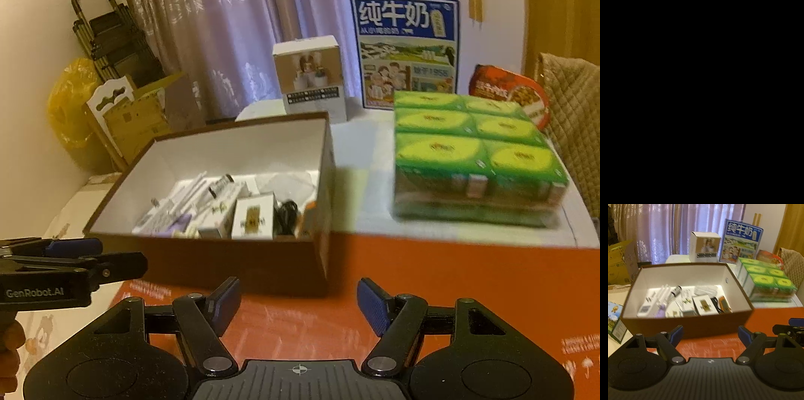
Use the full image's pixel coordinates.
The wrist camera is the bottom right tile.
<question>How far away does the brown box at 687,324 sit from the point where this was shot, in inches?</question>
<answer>10.3 inches</answer>
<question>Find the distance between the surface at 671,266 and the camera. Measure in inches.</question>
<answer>15.7 inches</answer>
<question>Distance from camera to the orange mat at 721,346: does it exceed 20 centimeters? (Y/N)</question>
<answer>Y</answer>
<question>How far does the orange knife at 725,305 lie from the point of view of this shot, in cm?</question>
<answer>41.3 centimeters</answer>
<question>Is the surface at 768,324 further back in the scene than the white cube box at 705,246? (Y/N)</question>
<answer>N</answer>
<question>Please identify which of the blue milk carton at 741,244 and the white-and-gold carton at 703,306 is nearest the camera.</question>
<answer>the white-and-gold carton</answer>
